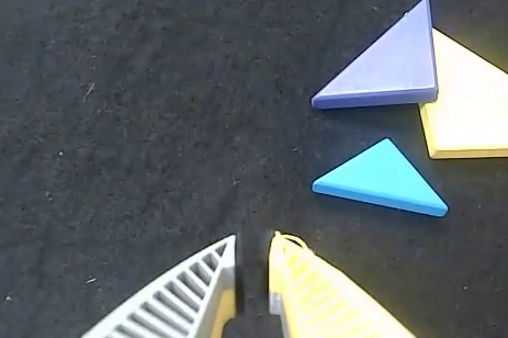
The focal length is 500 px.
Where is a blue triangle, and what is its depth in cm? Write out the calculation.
Location: (381, 178)
Opposite edges: (378, 204), (391, 141)
Size in the image = √((391 − 378)² + (204 − 141)²) = 64 px
Actual size ≈ 2.5 cm
Distance from the camera = focal length × actual size ÷ size in the image = 500 × 2.5 ÷ 64 = 19.5 cm
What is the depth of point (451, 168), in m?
0.192
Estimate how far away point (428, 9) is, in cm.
20.5
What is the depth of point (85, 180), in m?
0.191
